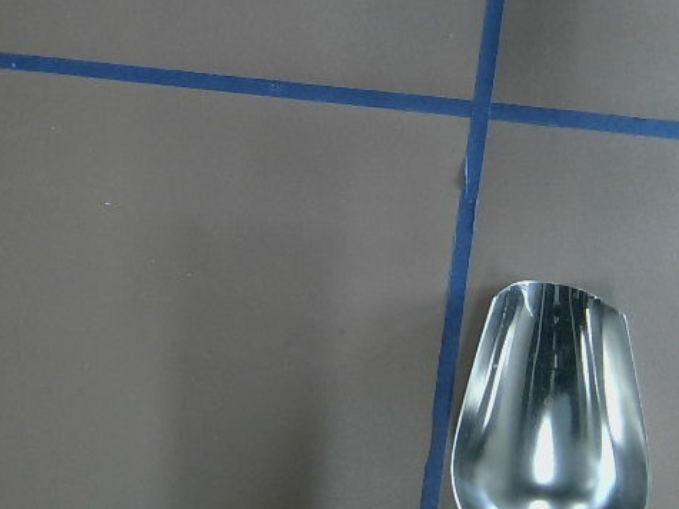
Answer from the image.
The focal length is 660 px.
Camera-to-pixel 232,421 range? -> 38.8 centimetres
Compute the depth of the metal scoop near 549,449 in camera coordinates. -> 35.9 centimetres
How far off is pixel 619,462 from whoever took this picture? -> 35.5 centimetres
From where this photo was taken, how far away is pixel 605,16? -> 38.2 centimetres
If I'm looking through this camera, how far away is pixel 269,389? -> 38.7 centimetres
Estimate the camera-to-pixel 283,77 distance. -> 39.1 centimetres
